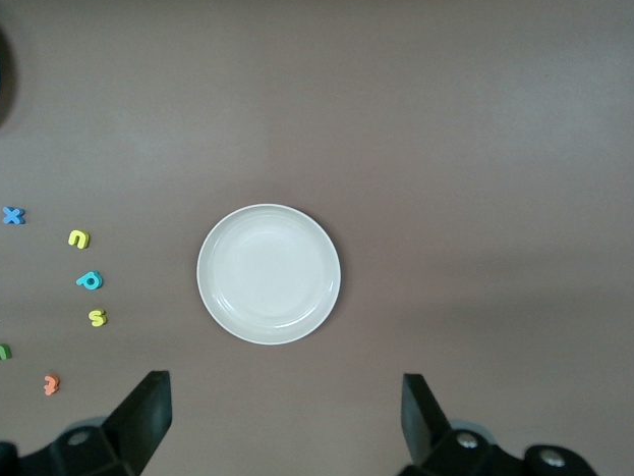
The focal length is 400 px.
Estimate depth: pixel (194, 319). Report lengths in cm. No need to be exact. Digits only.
58
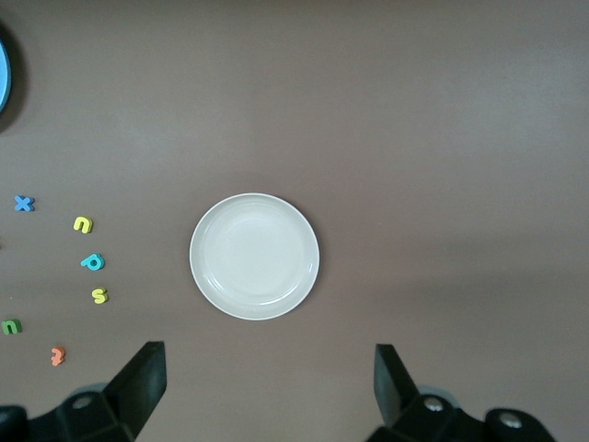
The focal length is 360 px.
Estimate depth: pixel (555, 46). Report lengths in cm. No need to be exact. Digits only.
51
